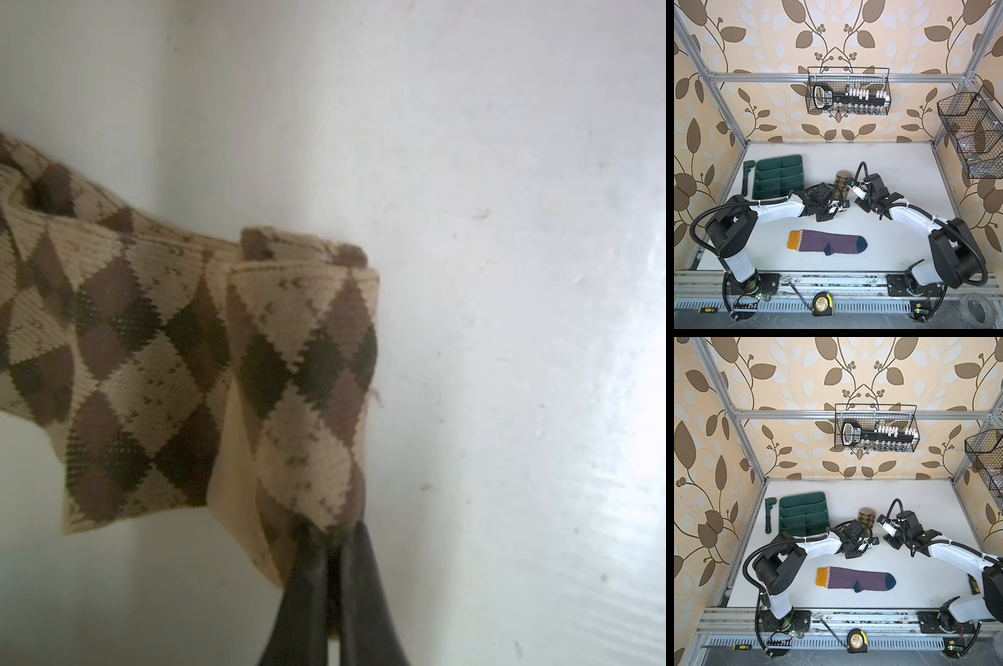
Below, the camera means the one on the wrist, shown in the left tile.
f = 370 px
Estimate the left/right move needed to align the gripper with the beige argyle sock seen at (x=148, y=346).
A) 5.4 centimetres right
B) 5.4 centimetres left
B) 5.4 centimetres left

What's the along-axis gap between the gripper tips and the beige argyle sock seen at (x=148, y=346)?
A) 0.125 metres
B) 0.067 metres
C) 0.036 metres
C) 0.036 metres

